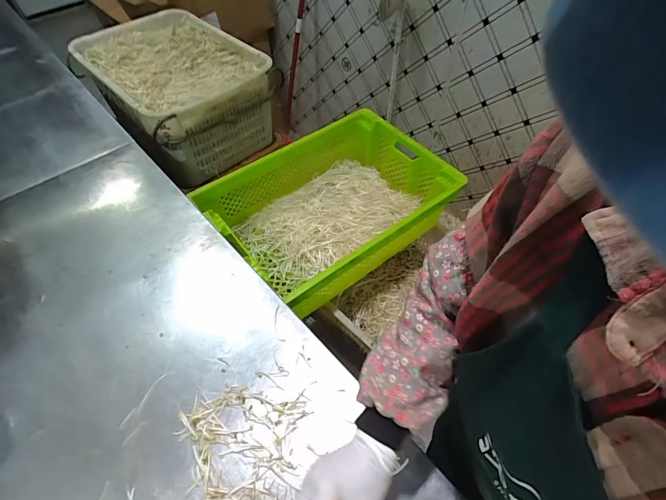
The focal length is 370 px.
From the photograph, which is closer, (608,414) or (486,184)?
(608,414)

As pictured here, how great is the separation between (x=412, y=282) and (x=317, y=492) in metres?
0.769

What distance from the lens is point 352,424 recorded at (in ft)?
1.778

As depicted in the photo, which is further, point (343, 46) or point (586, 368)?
point (343, 46)

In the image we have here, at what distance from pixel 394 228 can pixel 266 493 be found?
0.578 m

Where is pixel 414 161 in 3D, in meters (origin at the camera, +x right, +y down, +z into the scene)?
(0.226, -0.246, 1.020)

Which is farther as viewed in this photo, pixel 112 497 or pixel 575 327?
pixel 112 497

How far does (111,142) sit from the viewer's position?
0.934 metres

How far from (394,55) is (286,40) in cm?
53.1

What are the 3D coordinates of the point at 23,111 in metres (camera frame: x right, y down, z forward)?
(-0.833, -0.372, 0.989)

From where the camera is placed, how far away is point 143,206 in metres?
0.792

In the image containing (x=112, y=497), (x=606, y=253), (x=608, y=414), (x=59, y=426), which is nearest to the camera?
(x=606, y=253)

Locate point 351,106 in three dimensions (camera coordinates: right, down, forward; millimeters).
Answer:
(91, -708, 1819)

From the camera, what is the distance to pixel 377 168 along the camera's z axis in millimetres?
1181

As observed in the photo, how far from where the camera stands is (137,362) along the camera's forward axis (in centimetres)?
60.6

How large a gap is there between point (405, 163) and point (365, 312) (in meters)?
0.435

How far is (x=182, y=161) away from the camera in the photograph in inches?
42.40

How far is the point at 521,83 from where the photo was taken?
120.6 cm

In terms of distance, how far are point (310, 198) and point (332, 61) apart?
855 mm

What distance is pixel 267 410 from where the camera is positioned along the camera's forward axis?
1.822 ft

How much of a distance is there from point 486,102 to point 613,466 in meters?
1.333

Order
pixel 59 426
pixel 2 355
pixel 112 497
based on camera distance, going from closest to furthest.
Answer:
pixel 112 497 → pixel 59 426 → pixel 2 355

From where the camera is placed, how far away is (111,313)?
25.76 inches
